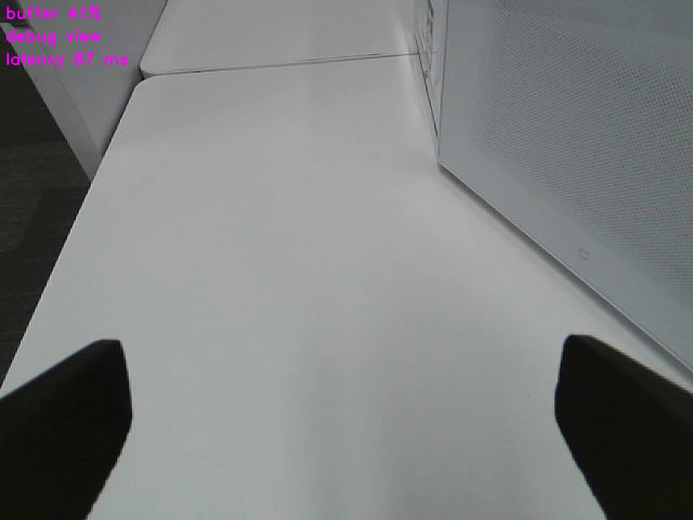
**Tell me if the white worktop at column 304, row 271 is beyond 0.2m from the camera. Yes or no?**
Yes.

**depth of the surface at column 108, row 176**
0.499m.

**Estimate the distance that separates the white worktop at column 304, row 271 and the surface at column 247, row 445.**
0.126m.

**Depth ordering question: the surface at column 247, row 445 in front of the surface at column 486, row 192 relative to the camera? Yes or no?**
Yes.

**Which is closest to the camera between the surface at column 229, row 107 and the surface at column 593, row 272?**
The surface at column 593, row 272.

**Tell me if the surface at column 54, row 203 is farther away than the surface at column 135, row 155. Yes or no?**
Yes.

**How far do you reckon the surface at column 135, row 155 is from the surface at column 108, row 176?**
0.029m.

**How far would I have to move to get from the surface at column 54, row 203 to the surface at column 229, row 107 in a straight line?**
1.340m.

